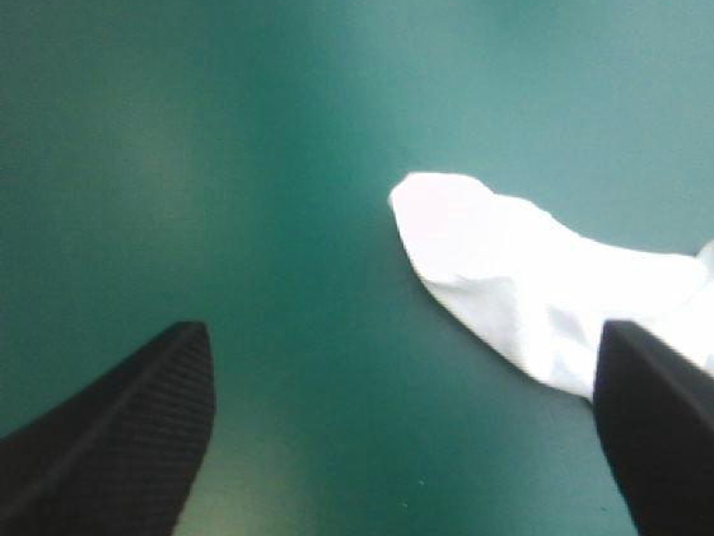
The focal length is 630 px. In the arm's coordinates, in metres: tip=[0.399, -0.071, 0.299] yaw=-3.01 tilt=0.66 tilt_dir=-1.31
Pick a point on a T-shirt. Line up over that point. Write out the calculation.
T-shirt: pixel (509, 269)
Spot straight below the gripper: (452, 379)
Offset right in the picture: about 0.034 m
Offset up in the picture: about 0.055 m
Picture right, in the arm's axes = (cos(yaw), sin(yaw)) = (cos(-3.01), sin(-3.01)) = (-0.991, -0.131)
Picture up, in the arm's axes = (-sin(yaw), cos(yaw)) = (0.131, -0.991)
Move = offset right * picture right + offset up * picture up = 0.034 * (-0.991, -0.131) + 0.055 * (0.131, -0.991) = (-0.026, -0.059) m
Goal = tip + move = (0.399, -0.071) + (-0.026, -0.059) = (0.373, -0.130) m
Length of the move = sqrt((-0.026)^2 + (-0.059)^2) = 0.064 m
Lined up before moving (within 0.02 m)? 0.064 >= 0.02, so no
